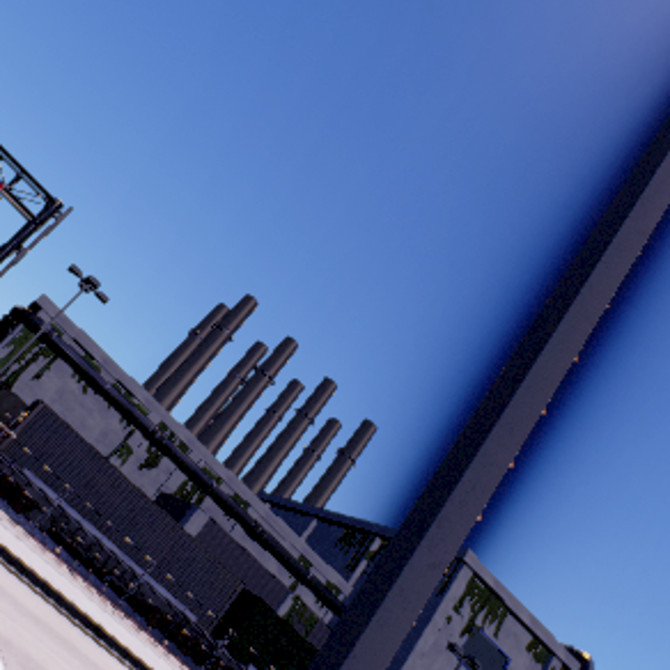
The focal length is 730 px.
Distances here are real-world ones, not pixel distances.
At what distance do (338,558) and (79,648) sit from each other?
49.5m

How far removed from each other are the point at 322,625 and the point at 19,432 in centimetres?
2503

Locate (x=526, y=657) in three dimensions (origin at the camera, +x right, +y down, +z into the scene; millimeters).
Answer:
(12555, 21610, 52173)

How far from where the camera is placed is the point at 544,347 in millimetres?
3444

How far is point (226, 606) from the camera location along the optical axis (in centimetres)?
3315

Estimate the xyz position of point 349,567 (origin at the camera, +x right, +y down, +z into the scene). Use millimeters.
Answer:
(809, 17706, 57503)

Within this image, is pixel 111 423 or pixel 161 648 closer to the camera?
pixel 161 648

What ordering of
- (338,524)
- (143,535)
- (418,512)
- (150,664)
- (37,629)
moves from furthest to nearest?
(338,524)
(143,535)
(150,664)
(37,629)
(418,512)

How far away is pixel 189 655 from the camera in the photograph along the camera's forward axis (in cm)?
3236

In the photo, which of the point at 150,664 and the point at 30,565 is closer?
the point at 30,565

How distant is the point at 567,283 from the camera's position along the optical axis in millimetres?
3708

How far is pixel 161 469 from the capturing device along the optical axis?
49864mm

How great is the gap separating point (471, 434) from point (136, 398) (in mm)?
47881

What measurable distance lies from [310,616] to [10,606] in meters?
37.7

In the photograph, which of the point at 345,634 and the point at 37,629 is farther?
the point at 37,629

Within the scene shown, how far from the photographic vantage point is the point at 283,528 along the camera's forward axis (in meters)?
53.5

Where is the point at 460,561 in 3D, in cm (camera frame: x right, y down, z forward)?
(783, 1462, 4964)

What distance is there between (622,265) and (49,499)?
29.8 m

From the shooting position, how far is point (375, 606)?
2905 millimetres

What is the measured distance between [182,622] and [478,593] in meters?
24.7

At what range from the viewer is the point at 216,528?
4329 centimetres

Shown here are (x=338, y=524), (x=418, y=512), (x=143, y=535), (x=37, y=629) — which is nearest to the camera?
(x=418, y=512)

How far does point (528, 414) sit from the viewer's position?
132 inches
